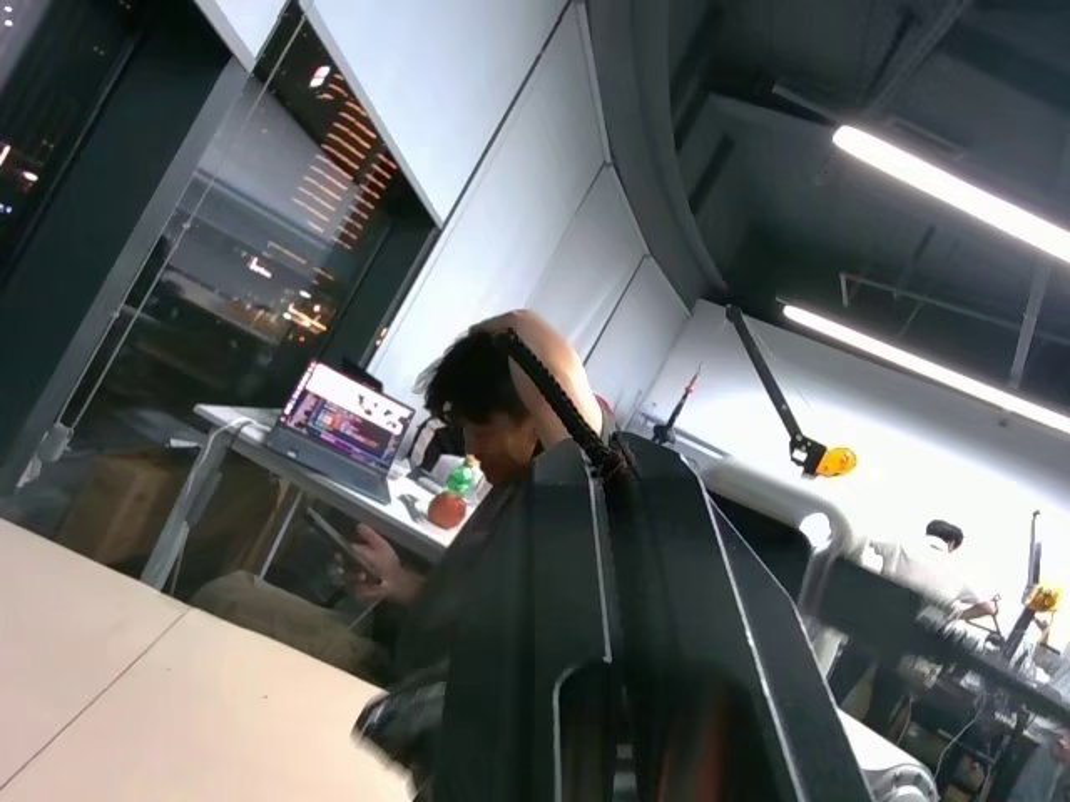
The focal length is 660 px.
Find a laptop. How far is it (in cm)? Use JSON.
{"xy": [340, 426], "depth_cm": 156.0}
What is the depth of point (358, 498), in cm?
133.8
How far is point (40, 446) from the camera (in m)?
1.241
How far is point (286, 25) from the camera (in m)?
1.394
